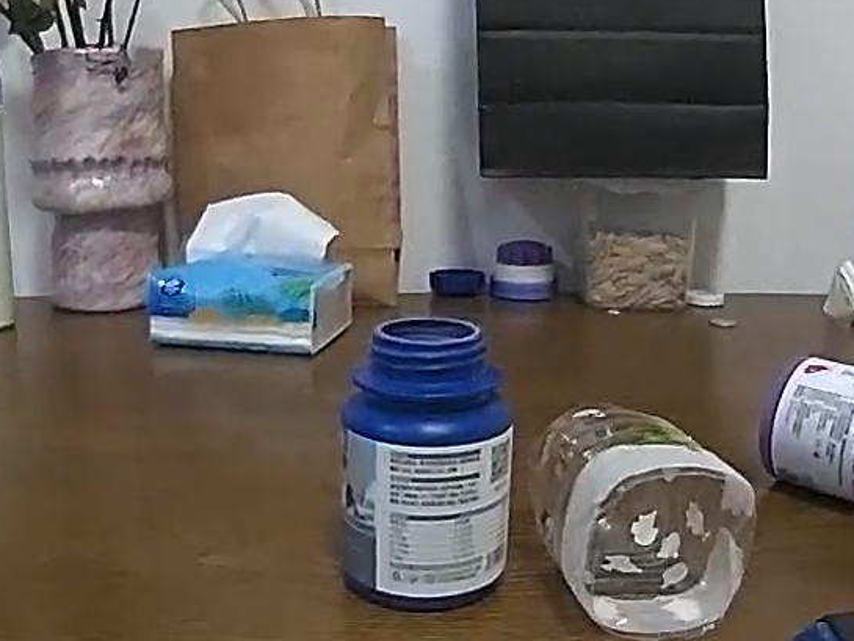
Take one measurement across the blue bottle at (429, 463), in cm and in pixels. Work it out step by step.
True size ≈ 5.9 cm
Edge pixels: (342, 463), (511, 463)
Size in pixels = 511 - 342 = 169 px
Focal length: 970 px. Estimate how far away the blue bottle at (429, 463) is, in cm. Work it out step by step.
Depth = focal length * true size / size in pixels = 970 * 5.9 / 169 = 33.9 cm
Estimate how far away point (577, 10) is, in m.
0.762
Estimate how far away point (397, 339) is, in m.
0.333
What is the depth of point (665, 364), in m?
0.671
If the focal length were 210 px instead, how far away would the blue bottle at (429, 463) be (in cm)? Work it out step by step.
Depth = focal length * true size / size in pixels = 210 * 5.9 / 169 = 7.3 cm
